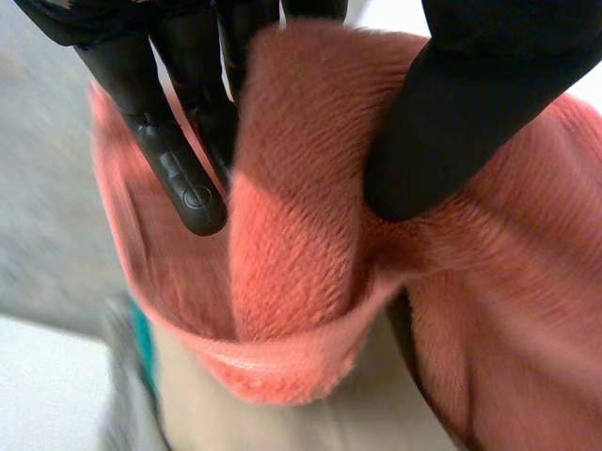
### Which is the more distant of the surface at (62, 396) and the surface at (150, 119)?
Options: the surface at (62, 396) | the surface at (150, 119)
the surface at (62, 396)

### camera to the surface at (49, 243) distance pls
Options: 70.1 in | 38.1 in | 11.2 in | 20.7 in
20.7 in

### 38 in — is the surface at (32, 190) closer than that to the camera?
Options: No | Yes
Yes

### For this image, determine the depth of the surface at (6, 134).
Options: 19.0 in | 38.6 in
19.0 in

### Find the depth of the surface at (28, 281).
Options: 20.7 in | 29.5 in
20.7 in

